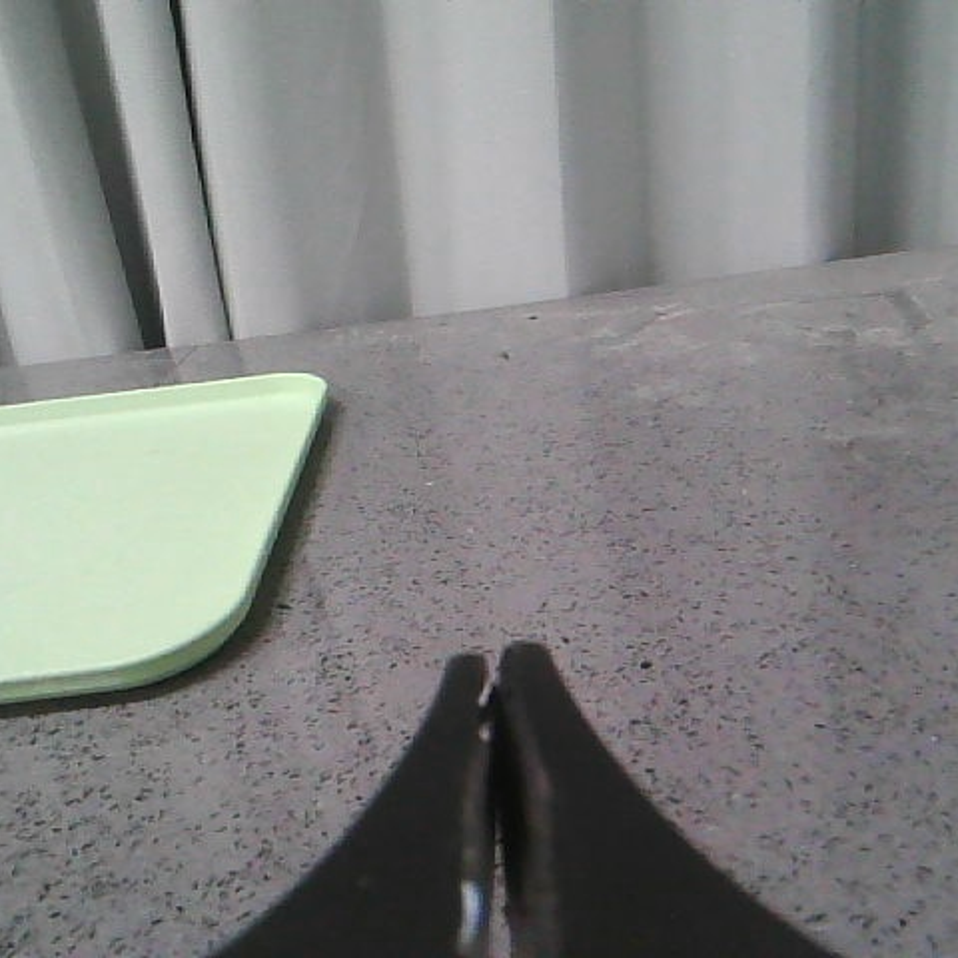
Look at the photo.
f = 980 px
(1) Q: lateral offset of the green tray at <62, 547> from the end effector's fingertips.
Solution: Estimate: 17.1 cm to the left.
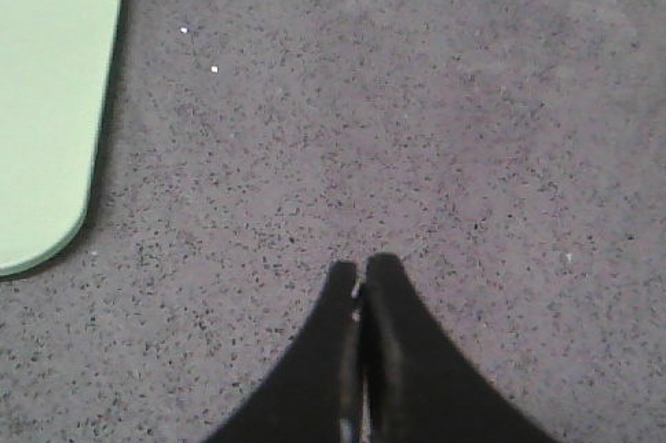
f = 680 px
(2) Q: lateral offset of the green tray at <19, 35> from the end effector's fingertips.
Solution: Estimate: 22.9 cm to the left.
